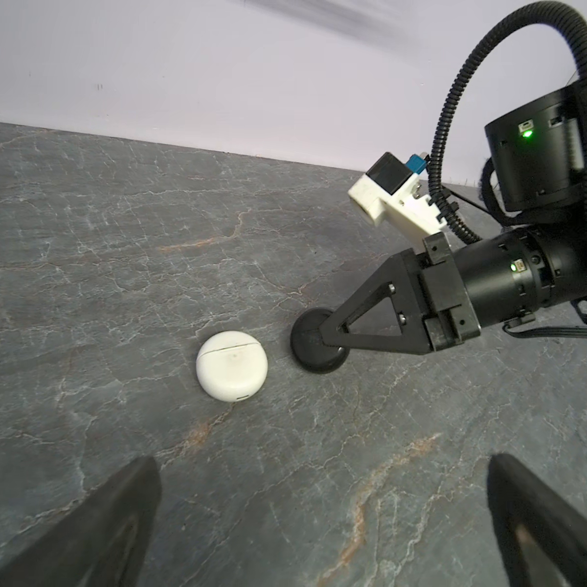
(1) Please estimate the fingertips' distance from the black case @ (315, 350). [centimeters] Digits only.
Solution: 16.7
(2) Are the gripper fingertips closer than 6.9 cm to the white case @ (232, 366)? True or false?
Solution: false
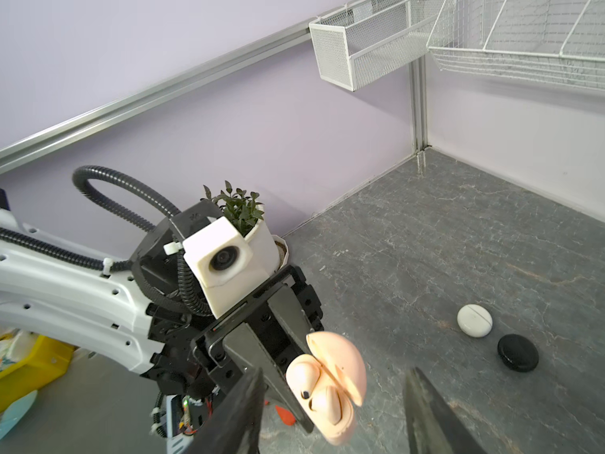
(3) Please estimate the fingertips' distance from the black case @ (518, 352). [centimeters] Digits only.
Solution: 40.7
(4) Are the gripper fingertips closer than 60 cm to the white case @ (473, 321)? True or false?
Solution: true
